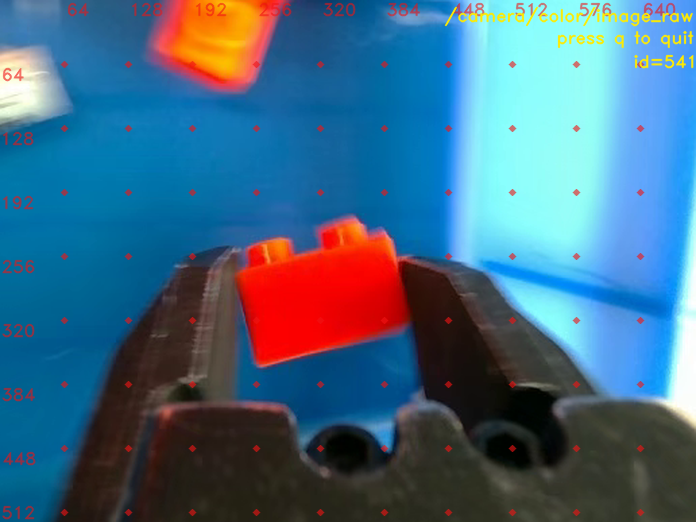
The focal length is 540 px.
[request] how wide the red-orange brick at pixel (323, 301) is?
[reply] 2.0 centimeters.
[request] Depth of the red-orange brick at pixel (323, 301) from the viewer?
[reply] 10.9 centimeters.
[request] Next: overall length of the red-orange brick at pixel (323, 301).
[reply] 3.3 centimeters.
